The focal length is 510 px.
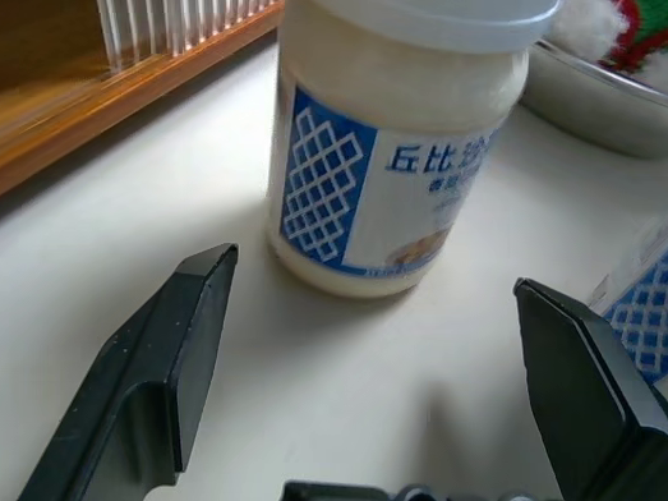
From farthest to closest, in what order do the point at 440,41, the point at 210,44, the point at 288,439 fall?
the point at 210,44
the point at 288,439
the point at 440,41

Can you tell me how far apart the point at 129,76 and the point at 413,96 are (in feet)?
0.413

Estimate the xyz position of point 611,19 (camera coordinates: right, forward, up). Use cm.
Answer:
(11.2, 19.8, 9.4)

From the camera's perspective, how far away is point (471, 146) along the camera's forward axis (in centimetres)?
11.1

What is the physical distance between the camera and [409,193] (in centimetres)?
11.5

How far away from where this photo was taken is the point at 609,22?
0.648 ft

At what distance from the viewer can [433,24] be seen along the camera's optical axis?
8.8 centimetres

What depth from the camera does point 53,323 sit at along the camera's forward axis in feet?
0.429

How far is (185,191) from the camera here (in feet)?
0.551

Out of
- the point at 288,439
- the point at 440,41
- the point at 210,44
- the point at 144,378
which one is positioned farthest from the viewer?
the point at 210,44

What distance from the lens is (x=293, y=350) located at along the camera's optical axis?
13.3 cm

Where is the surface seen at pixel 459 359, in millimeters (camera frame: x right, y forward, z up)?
(34, 136, -29)

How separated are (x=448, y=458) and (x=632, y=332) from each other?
5.2 cm

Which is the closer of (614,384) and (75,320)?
(614,384)

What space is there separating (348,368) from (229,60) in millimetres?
158

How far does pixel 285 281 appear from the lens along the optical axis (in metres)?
0.148

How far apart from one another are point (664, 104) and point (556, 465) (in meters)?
0.158

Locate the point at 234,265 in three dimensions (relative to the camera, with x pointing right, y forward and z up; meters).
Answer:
(-0.022, 0.114, -0.003)

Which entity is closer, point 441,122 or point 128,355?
point 128,355

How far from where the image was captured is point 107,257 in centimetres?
14.6

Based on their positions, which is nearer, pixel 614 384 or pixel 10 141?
pixel 614 384

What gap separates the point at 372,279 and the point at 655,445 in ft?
0.252

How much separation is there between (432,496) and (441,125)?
0.070 metres
